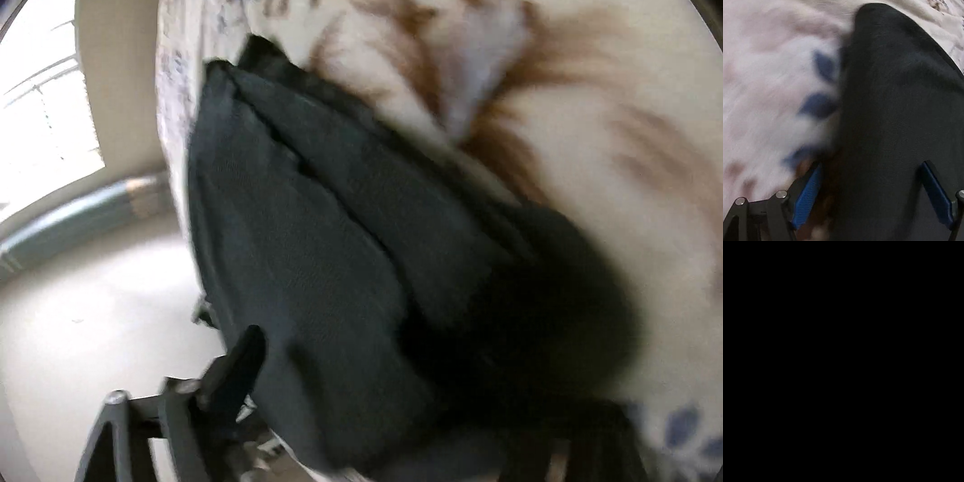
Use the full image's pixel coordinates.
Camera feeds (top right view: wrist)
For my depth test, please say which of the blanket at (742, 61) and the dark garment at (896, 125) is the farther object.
dark garment
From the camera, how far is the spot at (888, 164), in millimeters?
97
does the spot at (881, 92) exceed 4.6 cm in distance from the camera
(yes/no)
yes
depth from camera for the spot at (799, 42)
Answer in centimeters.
9.5
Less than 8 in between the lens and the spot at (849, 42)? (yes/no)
yes
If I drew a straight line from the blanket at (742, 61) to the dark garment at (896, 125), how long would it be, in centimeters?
11.1
